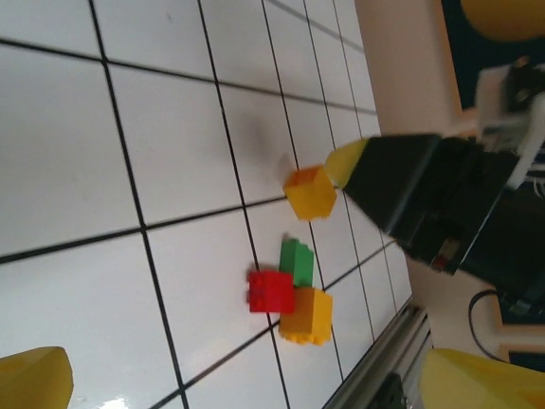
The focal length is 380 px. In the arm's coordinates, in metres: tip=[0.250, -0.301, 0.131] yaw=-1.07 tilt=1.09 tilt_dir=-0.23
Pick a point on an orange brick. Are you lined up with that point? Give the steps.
Orange brick: pixel (306, 315)
Where the gripper would land if lowered straight down: (32, 349)
Error right in the image ≈ 0.196 m
Error up in the image ≈ 0.020 m
Image right, in the arm's axes = (cos(yaw), sin(yaw)) = (cos(-1.07), sin(-1.07)) = (0.480, -0.877)
Image up, in the arm's axes = (-sin(yaw), cos(yaw)) = (0.877, 0.480)
Move = error right × image right + error up × image up = 0.196 × (0.480, -0.877) + 0.020 × (0.877, 0.480) = (0.112, -0.162) m
Target = tip + move = (0.250, -0.301) + (0.112, -0.162) = (0.362, -0.463) m
Distance to move = √(0.112² + (-0.162)²) = 0.197 m
Lined up (within 0.02 m)? 0.197 ≥ 0.02, so no
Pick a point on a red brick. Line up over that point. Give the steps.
Red brick: pixel (270, 290)
Where the gripper would land if lowered straight down: (32, 349)
Error right in the image ≈ 0.162 m
Error up in the image ≈ 0.038 m
Image right, in the arm's axes = (cos(yaw), sin(yaw)) = (cos(-1.07), sin(-1.07)) = (0.480, -0.877)
Image up, in the arm's axes = (-sin(yaw), cos(yaw)) = (0.877, 0.480)
Move = error right × image right + error up × image up = 0.162 × (0.480, -0.877) + 0.038 × (0.877, 0.480) = (0.111, -0.124) m
Target = tip + move = (0.250, -0.301) + (0.111, -0.124) = (0.361, -0.425) m
Distance to move = √(0.111² + (-0.124)²) = 0.166 m
Lined up already (within 0.02 m)? 0.166 ≥ 0.02, so no
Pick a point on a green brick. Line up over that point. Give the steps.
Green brick: pixel (297, 261)
Where the gripper would land if lowered straight down: (32, 349)
Error right in the image ≈ 0.201 m
Error up in the image ≈ 0.065 m
Image right, in the arm's axes = (cos(yaw), sin(yaw)) = (cos(-1.07), sin(-1.07)) = (0.480, -0.877)
Image up, in the arm's axes = (-sin(yaw), cos(yaw)) = (0.877, 0.480)
Move = error right × image right + error up × image up = 0.201 × (0.480, -0.877) + 0.065 × (0.877, 0.480) = (0.153, -0.145) m
Target = tip + move = (0.250, -0.301) + (0.153, -0.145) = (0.403, -0.446) m
Distance to move = √(0.153² + (-0.145)²) = 0.211 m
Lined up already (within 0.02 m)? 0.211 ≥ 0.02, so no
